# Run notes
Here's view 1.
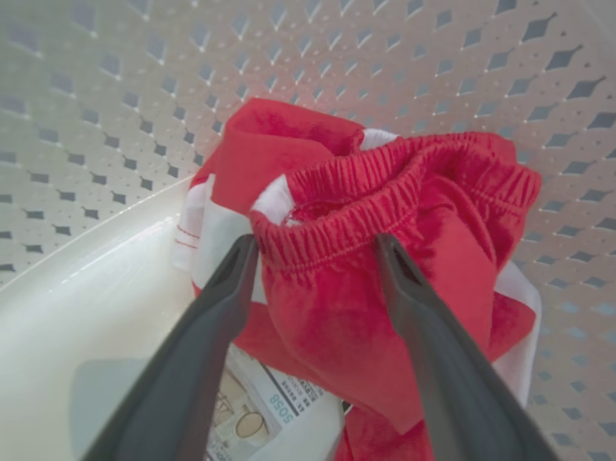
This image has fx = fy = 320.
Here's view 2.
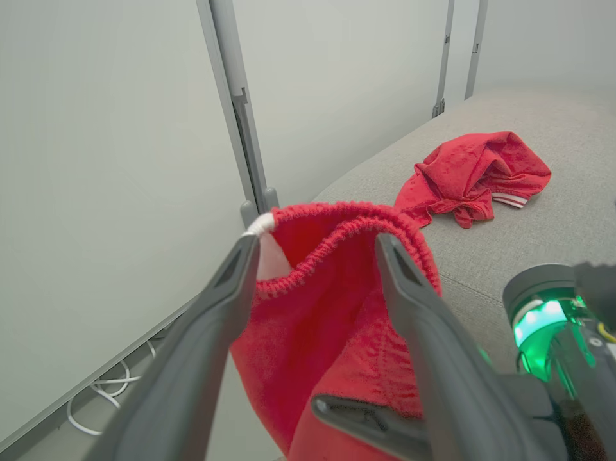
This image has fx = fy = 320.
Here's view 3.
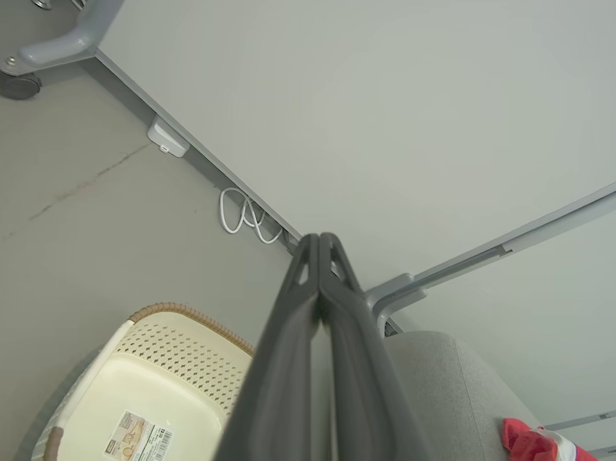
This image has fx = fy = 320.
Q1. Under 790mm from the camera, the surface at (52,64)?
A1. yes

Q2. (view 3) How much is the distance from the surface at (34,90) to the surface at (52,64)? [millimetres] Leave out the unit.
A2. 58

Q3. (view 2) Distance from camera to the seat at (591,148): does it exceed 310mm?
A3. yes

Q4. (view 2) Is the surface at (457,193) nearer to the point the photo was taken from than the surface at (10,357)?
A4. yes

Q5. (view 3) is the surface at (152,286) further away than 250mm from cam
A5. yes

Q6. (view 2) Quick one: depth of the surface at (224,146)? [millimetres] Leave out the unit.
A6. 695

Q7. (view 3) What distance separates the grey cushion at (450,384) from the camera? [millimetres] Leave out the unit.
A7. 555

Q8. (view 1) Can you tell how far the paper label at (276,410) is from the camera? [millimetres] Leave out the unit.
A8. 157

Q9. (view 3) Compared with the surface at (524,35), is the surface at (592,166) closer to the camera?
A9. no

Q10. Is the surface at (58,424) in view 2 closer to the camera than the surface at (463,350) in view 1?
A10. no

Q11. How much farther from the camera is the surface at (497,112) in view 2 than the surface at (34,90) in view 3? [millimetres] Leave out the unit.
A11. 196

